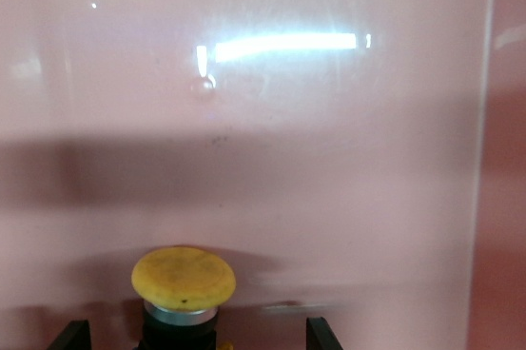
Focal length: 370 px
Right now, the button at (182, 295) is 0.034 m from the gripper tips.
